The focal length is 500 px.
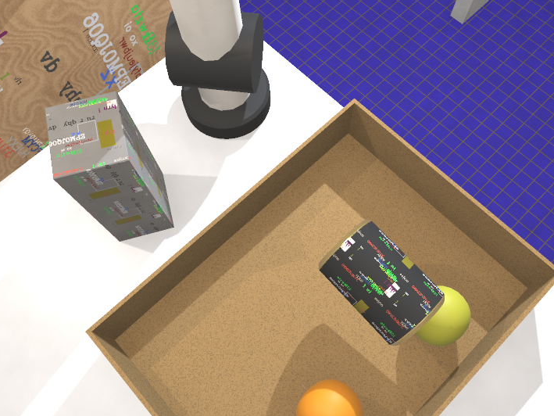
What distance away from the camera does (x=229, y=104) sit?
0.64m

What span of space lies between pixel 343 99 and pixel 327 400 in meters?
1.41

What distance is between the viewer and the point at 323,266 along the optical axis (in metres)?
0.50

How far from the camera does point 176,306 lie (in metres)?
0.59

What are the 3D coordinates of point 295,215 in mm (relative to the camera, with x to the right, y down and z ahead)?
(24, 9, 630)

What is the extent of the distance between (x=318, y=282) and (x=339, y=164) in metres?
0.16

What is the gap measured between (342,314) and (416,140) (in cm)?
123.2

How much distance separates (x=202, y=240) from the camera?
56.0 centimetres

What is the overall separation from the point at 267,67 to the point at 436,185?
29.5cm

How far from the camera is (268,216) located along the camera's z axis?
631 millimetres

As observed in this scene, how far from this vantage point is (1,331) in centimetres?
59.1

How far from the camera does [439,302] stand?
469mm

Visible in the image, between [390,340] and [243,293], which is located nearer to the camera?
[390,340]

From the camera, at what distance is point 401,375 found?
21.91 inches

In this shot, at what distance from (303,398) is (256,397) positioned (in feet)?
0.23

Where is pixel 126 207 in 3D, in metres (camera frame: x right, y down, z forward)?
(-0.163, 0.000, 0.546)

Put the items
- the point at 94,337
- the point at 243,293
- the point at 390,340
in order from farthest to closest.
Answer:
the point at 243,293, the point at 94,337, the point at 390,340

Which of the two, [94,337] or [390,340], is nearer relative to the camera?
[390,340]

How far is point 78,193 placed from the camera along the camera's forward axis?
1.607 ft

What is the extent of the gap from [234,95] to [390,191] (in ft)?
0.76

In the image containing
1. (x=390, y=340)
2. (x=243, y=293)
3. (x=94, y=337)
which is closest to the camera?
(x=390, y=340)

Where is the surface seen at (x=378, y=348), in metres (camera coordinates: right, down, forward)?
(0.116, 0.160, 0.568)
